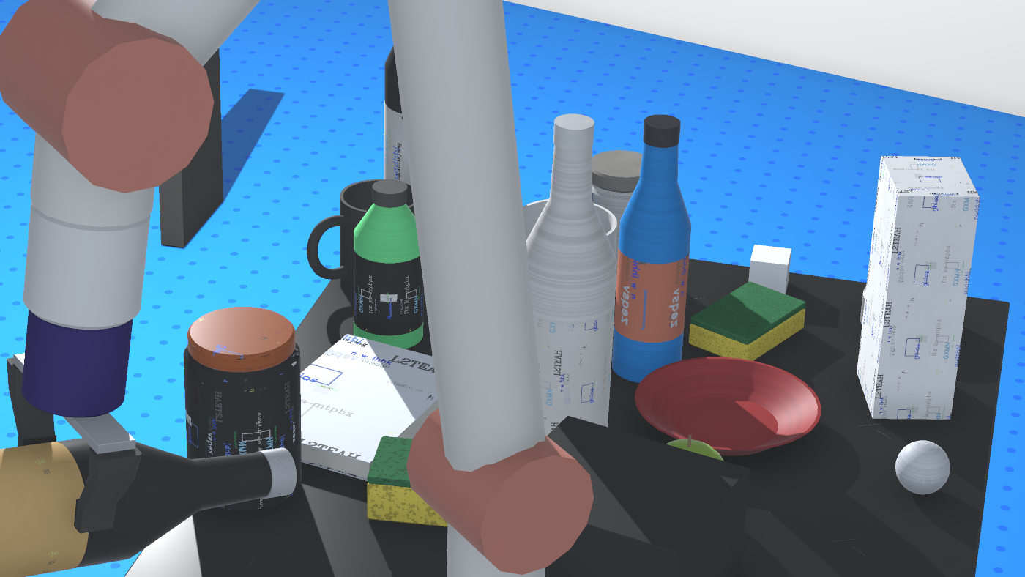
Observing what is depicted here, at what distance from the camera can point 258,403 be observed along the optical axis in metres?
1.794

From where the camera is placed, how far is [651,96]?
14.733ft

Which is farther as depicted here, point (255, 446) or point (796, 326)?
point (796, 326)

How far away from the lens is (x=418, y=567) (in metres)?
1.782

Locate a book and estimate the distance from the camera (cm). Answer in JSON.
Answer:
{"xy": [362, 402], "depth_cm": 196.3}

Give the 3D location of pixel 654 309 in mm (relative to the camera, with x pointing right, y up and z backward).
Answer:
(119, -18, -2009)

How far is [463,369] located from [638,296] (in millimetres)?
510

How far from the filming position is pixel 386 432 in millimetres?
1922

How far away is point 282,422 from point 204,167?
6.983 feet

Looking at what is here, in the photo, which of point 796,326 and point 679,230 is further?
point 796,326

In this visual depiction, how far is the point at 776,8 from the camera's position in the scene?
462.2 centimetres

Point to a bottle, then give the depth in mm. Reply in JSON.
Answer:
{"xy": [388, 270], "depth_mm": 2044}

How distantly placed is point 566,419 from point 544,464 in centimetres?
25.5

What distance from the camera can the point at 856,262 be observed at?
389.1cm

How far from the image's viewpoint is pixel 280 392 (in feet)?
5.913

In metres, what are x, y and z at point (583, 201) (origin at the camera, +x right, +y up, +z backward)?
(0.053, 0.065, -1.796)

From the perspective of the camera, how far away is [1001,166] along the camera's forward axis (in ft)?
13.951

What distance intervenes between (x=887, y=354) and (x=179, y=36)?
86.1 centimetres

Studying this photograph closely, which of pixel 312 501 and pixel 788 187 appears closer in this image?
pixel 312 501
